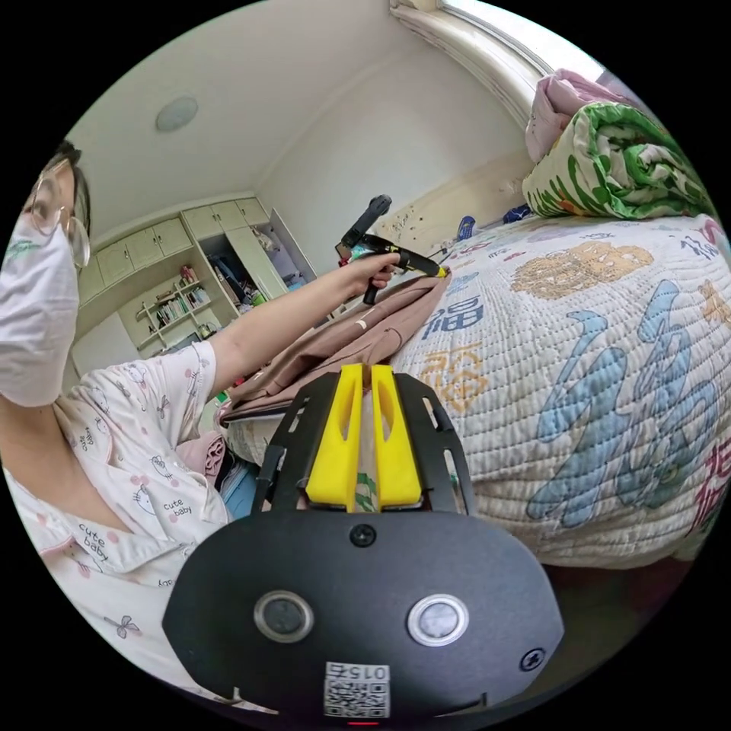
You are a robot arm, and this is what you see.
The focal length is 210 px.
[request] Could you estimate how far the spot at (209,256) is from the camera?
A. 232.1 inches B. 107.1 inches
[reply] B
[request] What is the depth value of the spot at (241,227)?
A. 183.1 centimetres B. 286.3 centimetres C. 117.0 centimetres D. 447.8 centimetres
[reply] B
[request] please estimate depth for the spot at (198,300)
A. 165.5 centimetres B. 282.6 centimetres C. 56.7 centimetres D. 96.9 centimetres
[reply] B
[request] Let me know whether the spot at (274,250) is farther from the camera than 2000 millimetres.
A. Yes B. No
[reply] A
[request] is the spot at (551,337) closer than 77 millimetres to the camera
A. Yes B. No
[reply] B
